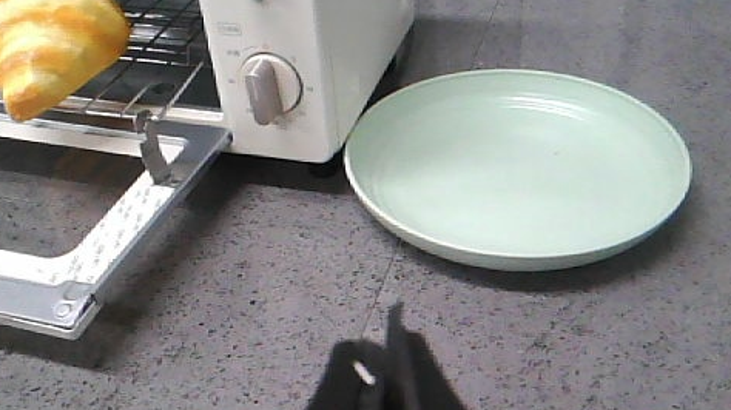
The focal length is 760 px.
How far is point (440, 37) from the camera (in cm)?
63.5
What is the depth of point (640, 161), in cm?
45.4
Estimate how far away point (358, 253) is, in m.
0.42
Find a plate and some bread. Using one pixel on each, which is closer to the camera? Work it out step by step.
Plate: pixel (497, 168), depth ≈ 47.0 cm
Bread: pixel (54, 28), depth ≈ 41.2 cm
Compare the depths: 41.2 < 47.0
Closer to the camera: bread
